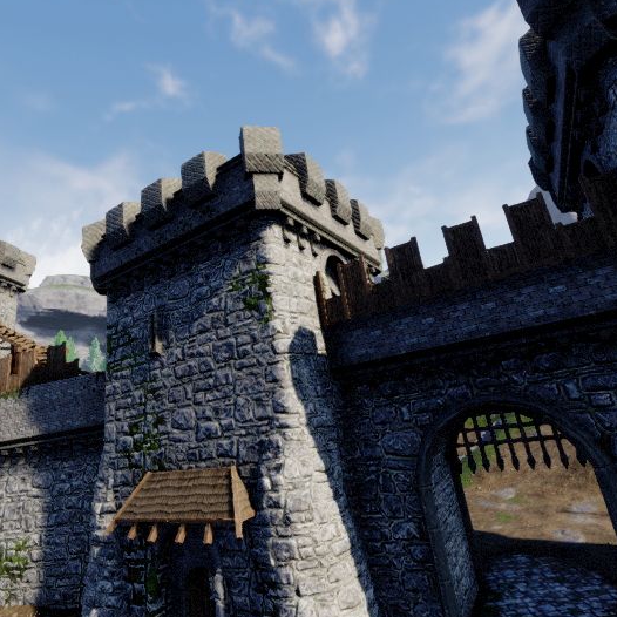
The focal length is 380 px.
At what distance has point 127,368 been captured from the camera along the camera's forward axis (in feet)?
53.0

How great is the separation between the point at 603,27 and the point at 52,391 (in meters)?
25.6

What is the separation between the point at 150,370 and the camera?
15.3 metres

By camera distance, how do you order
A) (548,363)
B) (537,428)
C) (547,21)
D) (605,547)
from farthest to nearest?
1. (605,547)
2. (537,428)
3. (548,363)
4. (547,21)

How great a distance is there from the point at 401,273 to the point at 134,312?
11468mm

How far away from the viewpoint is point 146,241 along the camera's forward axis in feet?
52.4

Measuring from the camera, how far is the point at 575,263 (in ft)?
34.4

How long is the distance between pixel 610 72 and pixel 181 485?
1675 centimetres

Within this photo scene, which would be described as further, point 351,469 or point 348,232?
point 348,232

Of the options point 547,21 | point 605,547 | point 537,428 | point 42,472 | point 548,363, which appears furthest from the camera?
point 42,472

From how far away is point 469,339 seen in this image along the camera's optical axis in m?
11.7

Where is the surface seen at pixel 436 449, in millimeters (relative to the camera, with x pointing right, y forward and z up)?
(4567, 13608, -4966)

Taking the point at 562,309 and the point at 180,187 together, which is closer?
the point at 562,309

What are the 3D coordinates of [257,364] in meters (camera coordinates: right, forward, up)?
(-1.67, 12.49, -1.78)

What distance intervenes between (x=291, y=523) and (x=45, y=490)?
15766mm

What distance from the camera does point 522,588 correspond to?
14113 millimetres

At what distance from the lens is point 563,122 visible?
1122 centimetres

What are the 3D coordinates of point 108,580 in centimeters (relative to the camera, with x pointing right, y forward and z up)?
(-729, 1443, -984)

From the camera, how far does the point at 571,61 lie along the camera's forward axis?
8661 mm

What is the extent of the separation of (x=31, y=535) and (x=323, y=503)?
56.1 ft

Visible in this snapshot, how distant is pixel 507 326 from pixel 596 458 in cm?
391

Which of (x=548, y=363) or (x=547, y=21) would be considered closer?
(x=547, y=21)

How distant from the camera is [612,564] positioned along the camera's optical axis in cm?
1458
